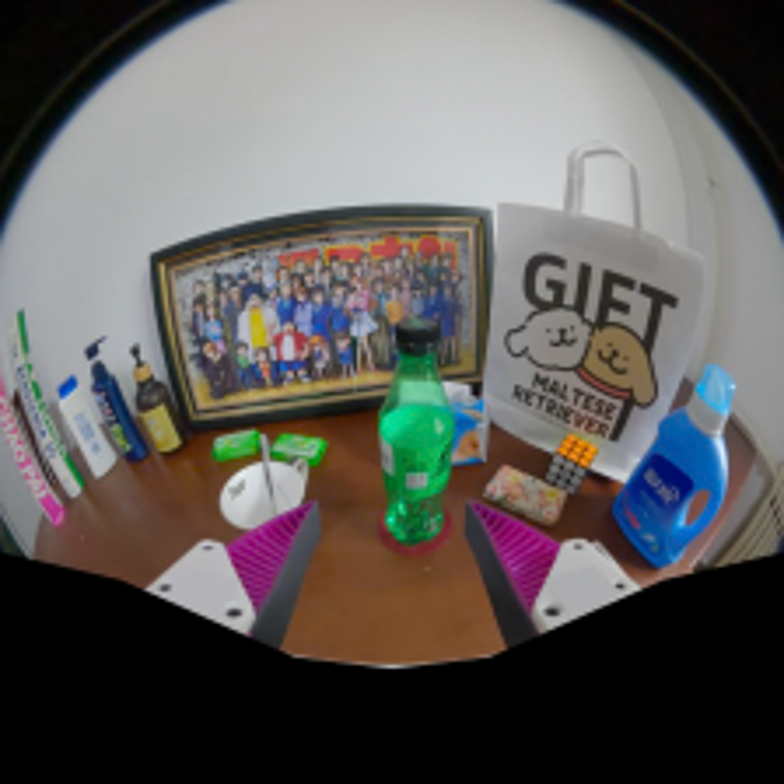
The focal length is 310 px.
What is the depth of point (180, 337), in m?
0.447
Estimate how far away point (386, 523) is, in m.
0.321
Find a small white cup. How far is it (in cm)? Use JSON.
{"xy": [246, 502], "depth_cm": 30.1}
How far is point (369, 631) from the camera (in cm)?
22.9
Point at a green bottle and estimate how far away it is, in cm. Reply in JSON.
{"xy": [418, 421], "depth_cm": 22.8}
